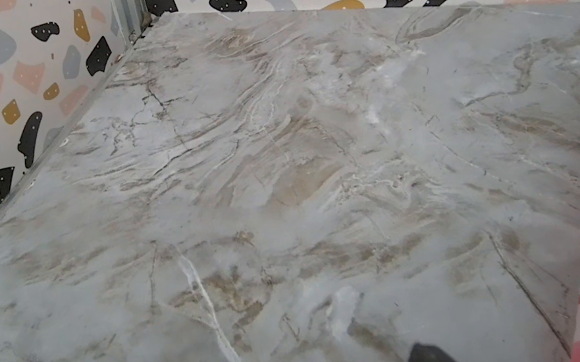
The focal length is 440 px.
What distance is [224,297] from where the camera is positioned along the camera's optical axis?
258mm

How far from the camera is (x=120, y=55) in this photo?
1.833ft

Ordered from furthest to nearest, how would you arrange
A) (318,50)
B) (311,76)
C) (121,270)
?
(318,50), (311,76), (121,270)

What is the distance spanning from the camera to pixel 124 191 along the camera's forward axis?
318mm

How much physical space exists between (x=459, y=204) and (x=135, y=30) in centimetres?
44.7

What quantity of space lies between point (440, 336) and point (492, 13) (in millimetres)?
344

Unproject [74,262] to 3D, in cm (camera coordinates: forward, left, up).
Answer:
(27.5, 14.3, -5.2)

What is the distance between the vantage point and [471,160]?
33.0 cm

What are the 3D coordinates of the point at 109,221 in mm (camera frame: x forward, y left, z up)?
(298, 129, -28)

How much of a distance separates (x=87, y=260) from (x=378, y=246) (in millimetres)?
183

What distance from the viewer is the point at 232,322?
0.249 m

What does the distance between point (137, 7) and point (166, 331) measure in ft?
1.429

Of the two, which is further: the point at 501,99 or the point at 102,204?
the point at 501,99

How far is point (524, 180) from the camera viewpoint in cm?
31.7

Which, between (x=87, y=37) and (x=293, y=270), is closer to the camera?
(x=293, y=270)

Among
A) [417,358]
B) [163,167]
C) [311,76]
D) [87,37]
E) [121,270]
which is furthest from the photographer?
[87,37]

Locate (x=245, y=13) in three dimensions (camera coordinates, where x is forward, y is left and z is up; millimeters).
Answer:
(521, 55, 189)

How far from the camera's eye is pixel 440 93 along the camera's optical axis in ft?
1.266

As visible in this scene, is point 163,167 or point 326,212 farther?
point 163,167

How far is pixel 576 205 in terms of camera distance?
0.303 m

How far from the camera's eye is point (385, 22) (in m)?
0.475

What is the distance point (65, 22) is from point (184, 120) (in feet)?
0.677

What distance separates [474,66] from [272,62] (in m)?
0.172
